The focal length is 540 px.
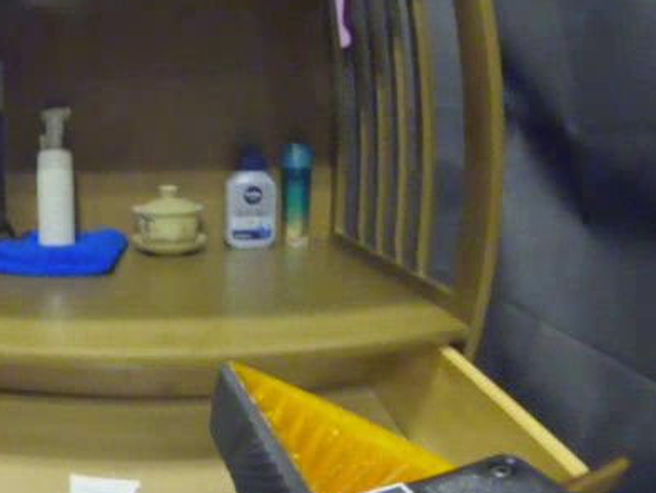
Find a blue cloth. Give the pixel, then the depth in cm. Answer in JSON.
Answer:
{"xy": [52, 256], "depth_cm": 49.3}

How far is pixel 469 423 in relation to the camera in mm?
365

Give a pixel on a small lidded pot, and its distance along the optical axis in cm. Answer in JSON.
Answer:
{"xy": [164, 223], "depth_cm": 58.2}

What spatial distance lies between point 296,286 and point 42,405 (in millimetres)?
266

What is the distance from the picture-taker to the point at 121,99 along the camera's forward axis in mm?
602

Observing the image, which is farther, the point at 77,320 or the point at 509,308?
the point at 509,308

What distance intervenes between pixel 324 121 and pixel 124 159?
26.7 cm

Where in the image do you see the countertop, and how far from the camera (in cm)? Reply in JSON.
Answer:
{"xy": [124, 316], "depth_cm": 40.0}

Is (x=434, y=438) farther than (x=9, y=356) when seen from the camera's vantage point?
Yes

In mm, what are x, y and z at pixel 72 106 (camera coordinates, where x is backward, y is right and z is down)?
(-584, -308, -198)

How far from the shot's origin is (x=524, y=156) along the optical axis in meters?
0.963

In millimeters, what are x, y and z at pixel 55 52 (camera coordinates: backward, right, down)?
(-560, -324, -277)

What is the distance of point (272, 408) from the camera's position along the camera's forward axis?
13.7 centimetres

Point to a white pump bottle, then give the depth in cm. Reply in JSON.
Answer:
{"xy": [55, 182], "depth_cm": 55.6}

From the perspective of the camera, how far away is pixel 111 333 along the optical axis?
365mm

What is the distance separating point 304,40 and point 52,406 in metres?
0.574

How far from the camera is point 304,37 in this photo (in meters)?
0.659

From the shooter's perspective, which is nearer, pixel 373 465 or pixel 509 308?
pixel 373 465

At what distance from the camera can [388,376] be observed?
0.488 m

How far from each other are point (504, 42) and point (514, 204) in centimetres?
33.5

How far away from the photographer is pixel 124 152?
2.034 ft
